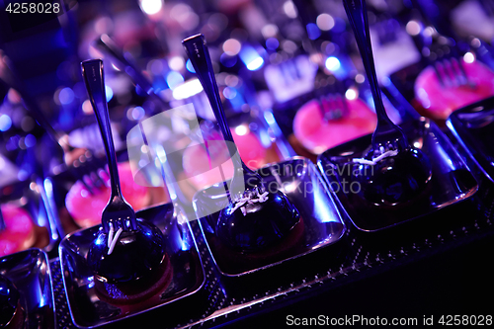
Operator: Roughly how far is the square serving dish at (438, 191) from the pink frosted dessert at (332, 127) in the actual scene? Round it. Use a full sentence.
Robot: The distance separating the square serving dish at (438, 191) and the pink frosted dessert at (332, 127) is roughly 10 cm.
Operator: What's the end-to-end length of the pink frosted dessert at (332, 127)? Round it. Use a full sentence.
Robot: The maximum extent of the pink frosted dessert at (332, 127) is roughly 5 cm.
